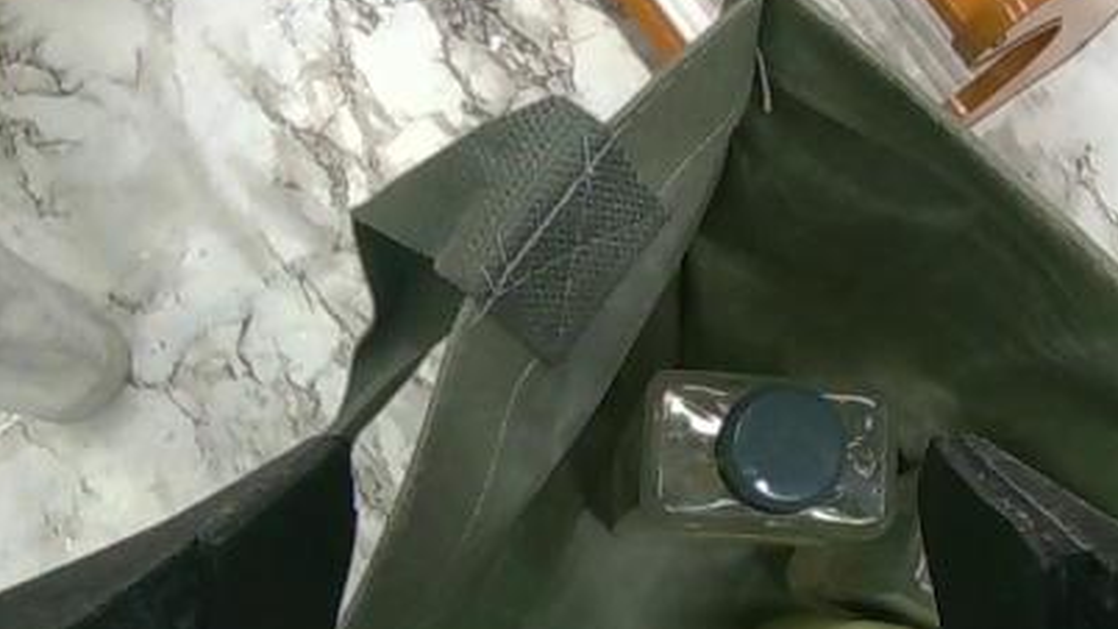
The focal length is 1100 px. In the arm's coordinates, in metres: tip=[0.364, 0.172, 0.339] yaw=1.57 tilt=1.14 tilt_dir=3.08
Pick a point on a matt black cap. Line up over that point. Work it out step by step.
Matt black cap: at (774, 449)
Spot straight below the gripper: (562, 558)
Gap right in the image ≈ 0.051 m
Gap up in the image ≈ 0.021 m
Image right, in the arm's axes = (cos(yaw), sin(yaw)) = (cos(1.57), sin(1.57)) = (0.001, 1.000)
Image up, in the arm's axes = (-sin(yaw), cos(yaw)) = (-1.000, 0.001)
Move = gap right · image right + gap up · image up = 0.051 · (0.001, 1.000) + 0.021 · (-1.000, 0.001) = (-0.021, 0.051) m
Goal = tip + move = (0.364, 0.172) + (-0.021, 0.051) = (0.343, 0.223) m
Length of the move = √((-0.021)² + 0.051²) = 0.055 m
Lined up to begin with (within 0.02 m)? 0.055 ≥ 0.02, so no
